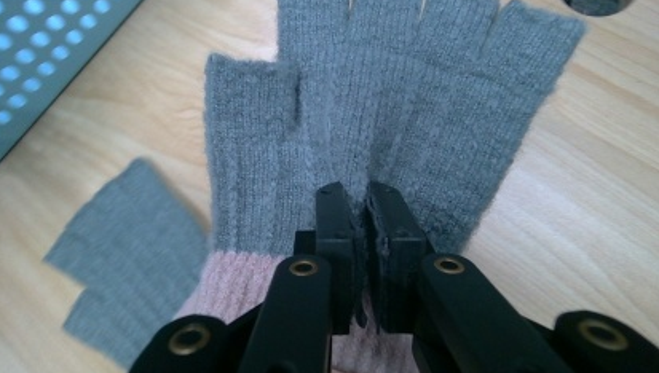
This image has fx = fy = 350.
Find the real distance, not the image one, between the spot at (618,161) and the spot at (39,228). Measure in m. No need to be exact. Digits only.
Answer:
0.38
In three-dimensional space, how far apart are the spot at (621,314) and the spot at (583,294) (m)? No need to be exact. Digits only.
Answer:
0.02
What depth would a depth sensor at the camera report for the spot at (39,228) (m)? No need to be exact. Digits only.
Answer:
0.24
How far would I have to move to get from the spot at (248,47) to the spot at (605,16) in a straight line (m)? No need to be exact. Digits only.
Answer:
0.24
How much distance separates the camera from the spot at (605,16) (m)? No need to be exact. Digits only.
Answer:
0.23
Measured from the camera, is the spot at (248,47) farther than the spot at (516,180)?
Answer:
yes
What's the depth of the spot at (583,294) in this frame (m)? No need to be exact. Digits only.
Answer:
0.20
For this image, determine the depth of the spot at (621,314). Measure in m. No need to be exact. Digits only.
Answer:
0.20
